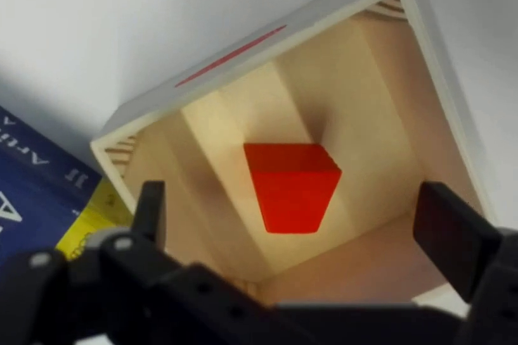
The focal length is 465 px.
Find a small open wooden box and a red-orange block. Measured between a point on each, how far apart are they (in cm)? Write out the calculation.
Small open wooden box: at (350, 75), depth ≈ 23.5 cm
Red-orange block: at (293, 195), depth ≈ 22.0 cm
Difference in the image plane ≈ 6.7 cm
Depth difference = 23.5 - 22.0 = 1.5 cm
Straight-line distance = √(difference in the image plane² + depth difference²) = √(6.7² + 1.5²) = 6.9 cm
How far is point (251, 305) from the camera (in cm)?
8.7
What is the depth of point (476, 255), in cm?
12.7
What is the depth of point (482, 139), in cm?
24.7
